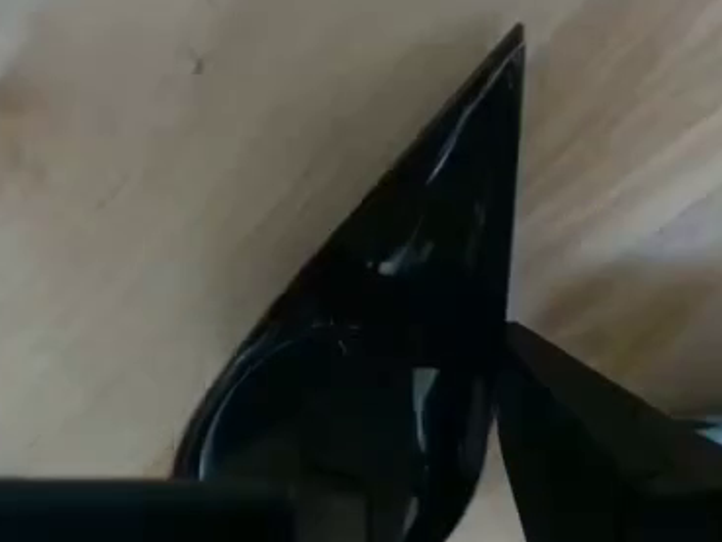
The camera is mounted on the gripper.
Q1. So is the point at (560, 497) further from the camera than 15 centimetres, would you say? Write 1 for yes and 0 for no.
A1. 0

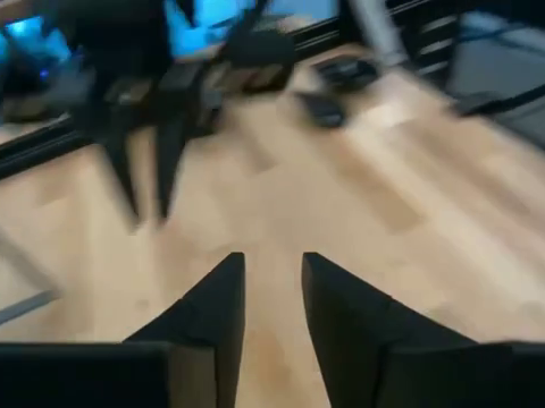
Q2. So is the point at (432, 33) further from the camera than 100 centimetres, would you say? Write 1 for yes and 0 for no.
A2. 0

